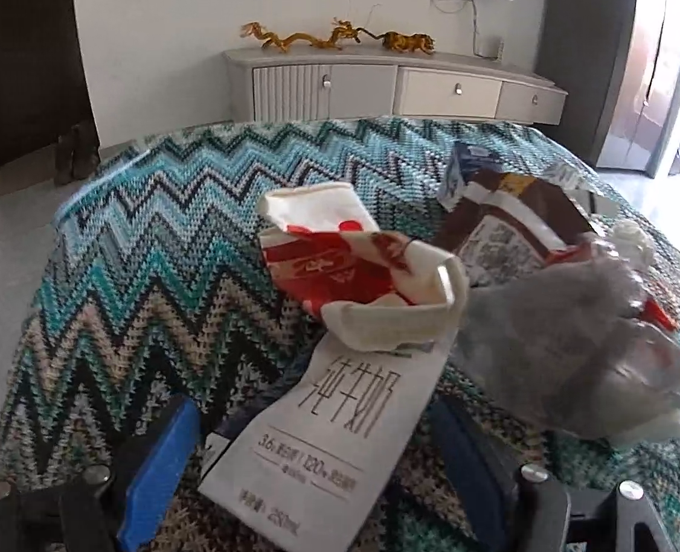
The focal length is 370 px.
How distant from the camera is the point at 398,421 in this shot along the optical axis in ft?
0.385

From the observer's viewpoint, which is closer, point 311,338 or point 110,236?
point 311,338

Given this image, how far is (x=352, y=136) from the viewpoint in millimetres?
375

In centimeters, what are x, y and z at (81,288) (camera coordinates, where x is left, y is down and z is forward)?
(15.9, 0.5, 18.9)

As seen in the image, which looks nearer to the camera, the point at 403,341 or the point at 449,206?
the point at 403,341

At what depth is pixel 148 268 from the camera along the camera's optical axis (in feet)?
0.677

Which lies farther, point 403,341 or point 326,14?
point 326,14

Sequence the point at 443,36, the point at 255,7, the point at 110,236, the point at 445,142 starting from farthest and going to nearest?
the point at 443,36, the point at 255,7, the point at 445,142, the point at 110,236

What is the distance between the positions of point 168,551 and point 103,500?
0.234ft

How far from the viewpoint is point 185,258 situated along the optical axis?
8.55 inches

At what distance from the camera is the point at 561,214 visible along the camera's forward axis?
6.52 inches

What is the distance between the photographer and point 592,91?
61.26 inches

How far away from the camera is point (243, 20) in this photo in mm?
1201

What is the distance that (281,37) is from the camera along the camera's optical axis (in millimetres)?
1304

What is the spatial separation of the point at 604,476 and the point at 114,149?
178.9 cm

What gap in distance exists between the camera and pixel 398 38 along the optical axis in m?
1.371

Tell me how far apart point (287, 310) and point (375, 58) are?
4.574ft

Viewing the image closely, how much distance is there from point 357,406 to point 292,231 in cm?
8.8

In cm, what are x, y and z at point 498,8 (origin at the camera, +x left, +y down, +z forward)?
(-90.3, -150.0, 152.5)

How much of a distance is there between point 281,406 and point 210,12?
1557mm

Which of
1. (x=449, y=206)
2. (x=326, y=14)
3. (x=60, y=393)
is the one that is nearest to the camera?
(x=60, y=393)

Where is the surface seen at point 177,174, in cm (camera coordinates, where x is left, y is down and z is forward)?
(14.1, -9.2, 29.5)

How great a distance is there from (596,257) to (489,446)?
0.086 metres
